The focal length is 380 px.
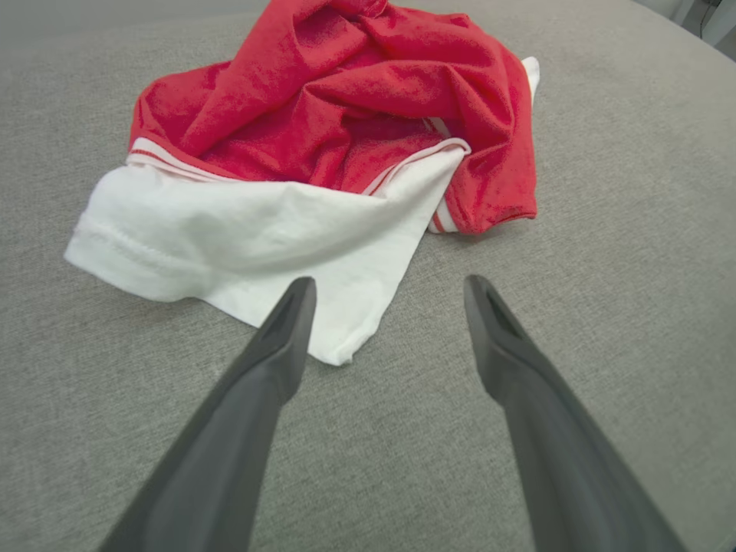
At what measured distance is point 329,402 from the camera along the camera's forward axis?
0.503ft

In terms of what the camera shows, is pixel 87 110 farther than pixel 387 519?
Yes

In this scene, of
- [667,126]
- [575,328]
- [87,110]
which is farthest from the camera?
[667,126]

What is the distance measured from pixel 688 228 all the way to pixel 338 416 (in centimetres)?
24.8

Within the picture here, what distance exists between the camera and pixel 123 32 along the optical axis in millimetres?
274

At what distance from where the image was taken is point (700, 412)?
177 millimetres

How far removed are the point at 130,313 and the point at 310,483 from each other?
0.101 m

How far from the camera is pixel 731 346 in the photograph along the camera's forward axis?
0.197 meters

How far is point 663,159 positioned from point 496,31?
19.1cm

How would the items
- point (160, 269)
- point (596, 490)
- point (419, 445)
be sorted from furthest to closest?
point (419, 445), point (160, 269), point (596, 490)

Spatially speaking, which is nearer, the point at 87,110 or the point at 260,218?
the point at 260,218

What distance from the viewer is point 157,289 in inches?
5.40

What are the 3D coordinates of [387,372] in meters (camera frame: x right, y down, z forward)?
(0.008, 0.041, 0.162)

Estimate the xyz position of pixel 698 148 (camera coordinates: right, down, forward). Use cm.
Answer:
(26.0, -10.0, 27.9)

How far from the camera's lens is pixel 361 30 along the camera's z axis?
0.210 metres

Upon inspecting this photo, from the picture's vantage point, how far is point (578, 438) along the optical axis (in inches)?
2.38

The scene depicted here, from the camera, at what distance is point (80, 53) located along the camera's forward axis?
9.94 inches

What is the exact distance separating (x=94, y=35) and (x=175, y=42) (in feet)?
0.207

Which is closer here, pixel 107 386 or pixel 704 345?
pixel 107 386

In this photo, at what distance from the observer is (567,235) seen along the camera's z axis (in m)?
0.212

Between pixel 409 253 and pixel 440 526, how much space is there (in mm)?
113

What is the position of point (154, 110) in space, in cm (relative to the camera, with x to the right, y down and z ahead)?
(-9.9, -7.7, 17.0)

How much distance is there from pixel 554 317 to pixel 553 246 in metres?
0.043
